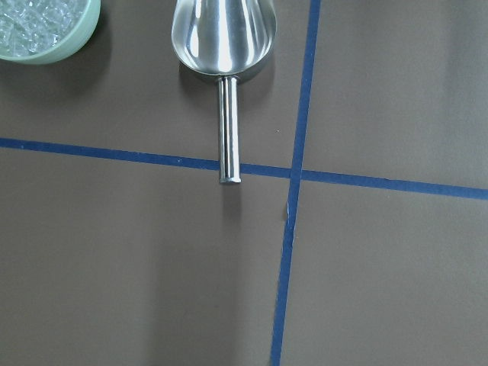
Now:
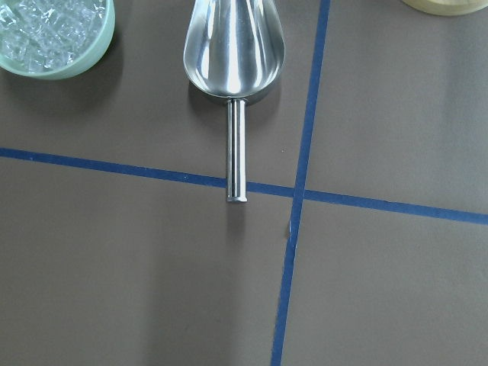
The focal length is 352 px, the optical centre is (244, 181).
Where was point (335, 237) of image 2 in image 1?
[335, 218]
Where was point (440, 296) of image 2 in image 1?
[444, 276]
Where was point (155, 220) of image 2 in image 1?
[150, 206]
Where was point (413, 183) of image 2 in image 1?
[414, 159]
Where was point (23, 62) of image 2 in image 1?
[8, 48]
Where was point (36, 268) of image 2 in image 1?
[32, 257]
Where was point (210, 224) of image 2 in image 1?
[205, 208]
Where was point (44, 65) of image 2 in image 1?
[29, 49]
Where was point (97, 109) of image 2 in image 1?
[87, 94]
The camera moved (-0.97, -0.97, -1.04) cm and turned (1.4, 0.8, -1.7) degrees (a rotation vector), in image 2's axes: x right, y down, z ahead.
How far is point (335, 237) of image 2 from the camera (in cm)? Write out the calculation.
Match in image 1: (335, 218)
Lens distortion: small
Corrected for the turn = (335, 218) rotated by (-1.4, -0.8, 1.7) degrees = (329, 229)
Disparity in y = 229 - 237 = -8 px, too small to triangulate
Estimated depth ≈ 35.3 cm
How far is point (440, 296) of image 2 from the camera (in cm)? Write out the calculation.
Match in image 1: (444, 276)
Lens distortion: small
Corrected for the turn = (444, 276) rotated by (-1.4, -0.8, 1.7) degrees = (436, 290)
Disparity in y = 290 - 296 = -6 px, too small to triangulate
Estimated depth ≈ 34.3 cm
